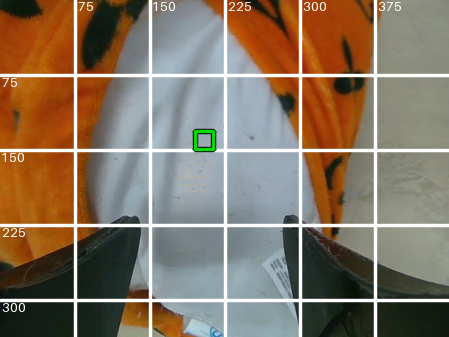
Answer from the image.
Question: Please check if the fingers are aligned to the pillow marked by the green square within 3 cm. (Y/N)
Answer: Y

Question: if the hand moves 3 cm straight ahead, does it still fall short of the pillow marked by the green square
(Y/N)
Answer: Y

